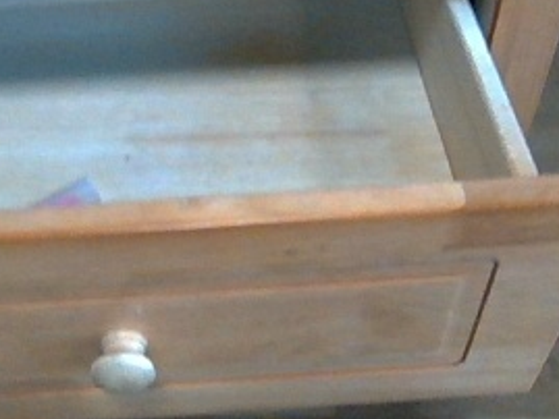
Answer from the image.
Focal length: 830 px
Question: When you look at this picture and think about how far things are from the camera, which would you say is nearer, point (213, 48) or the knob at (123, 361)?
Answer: The knob at (123, 361).

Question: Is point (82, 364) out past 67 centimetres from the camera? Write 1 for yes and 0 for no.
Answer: 0

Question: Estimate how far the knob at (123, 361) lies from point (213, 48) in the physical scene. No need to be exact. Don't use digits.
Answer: Twenty-four centimetres.

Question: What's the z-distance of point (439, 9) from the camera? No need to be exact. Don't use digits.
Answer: Forty-three centimetres.

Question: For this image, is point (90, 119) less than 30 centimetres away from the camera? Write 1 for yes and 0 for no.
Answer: 0

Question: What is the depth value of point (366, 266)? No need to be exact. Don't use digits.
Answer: Thirty centimetres.

